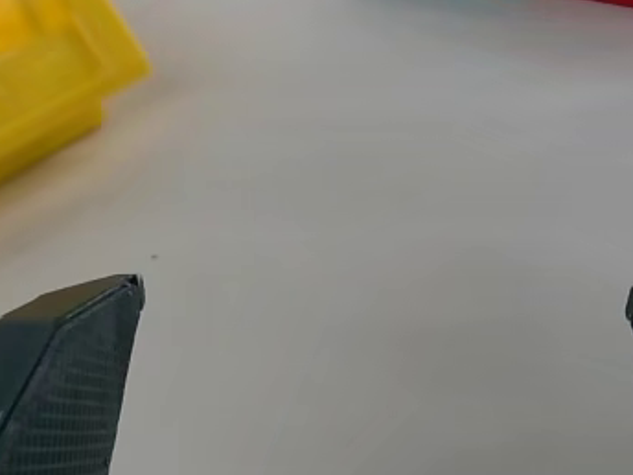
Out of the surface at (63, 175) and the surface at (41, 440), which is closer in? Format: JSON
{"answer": "surface at (41, 440)"}
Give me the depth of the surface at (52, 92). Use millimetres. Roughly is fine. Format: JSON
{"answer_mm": 262}
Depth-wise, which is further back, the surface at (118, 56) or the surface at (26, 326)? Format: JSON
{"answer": "surface at (118, 56)"}
